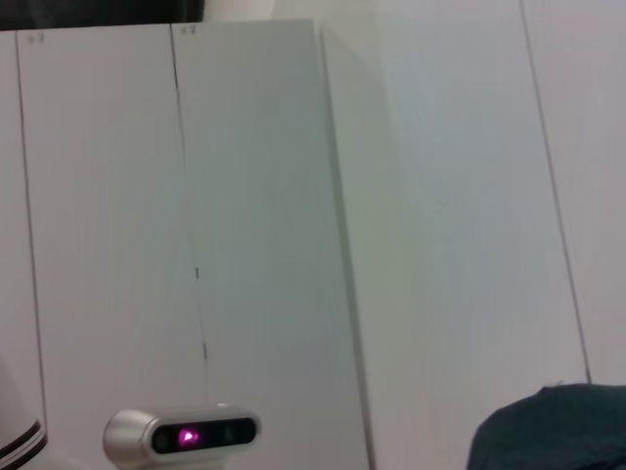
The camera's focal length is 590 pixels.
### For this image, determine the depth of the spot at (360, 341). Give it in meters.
Roughly 1.51m

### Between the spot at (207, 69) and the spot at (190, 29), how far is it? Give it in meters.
Roughly 0.11m

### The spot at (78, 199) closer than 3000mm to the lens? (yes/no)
Yes

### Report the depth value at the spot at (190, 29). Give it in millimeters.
Roughly 1561mm

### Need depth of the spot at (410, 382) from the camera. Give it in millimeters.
Roughly 1219mm

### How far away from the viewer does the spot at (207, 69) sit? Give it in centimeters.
Roughly 155cm

